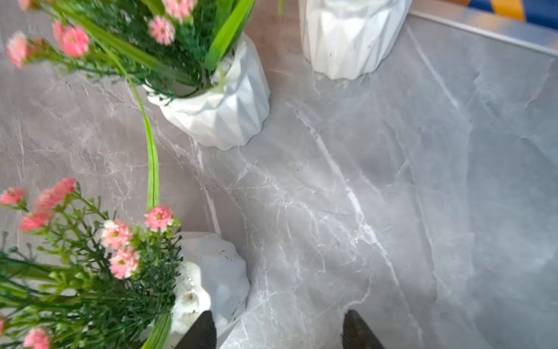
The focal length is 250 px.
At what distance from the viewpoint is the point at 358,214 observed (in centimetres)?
21.8

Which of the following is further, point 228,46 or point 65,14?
point 228,46

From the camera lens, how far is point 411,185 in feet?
0.713

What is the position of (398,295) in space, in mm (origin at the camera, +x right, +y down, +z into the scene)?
(100, 94, 201)

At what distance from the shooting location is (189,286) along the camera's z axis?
0.145 meters

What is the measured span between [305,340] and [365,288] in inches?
2.55

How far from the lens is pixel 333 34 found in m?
0.197

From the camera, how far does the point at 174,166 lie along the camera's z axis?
25.1 cm

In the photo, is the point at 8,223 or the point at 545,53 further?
the point at 8,223

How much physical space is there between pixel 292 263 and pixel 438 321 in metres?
0.125

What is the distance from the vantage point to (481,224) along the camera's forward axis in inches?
8.04

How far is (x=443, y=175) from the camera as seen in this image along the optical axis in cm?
21.6

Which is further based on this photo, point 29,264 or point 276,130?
point 276,130

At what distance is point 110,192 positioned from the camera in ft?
0.838

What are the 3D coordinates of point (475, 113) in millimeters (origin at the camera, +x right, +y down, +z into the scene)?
(177, -50, 223)

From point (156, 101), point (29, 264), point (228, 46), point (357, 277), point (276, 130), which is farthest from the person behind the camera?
point (276, 130)

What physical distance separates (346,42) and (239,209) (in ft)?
0.530

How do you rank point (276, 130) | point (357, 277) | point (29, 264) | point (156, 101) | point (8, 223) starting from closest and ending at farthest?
1. point (29, 264)
2. point (156, 101)
3. point (357, 277)
4. point (276, 130)
5. point (8, 223)

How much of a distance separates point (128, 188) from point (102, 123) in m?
0.080

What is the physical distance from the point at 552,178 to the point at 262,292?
26.1 cm

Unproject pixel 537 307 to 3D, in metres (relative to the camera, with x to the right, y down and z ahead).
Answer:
(0.201, 0.097, 0.187)

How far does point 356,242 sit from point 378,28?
0.524ft

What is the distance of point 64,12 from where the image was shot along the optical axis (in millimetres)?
98
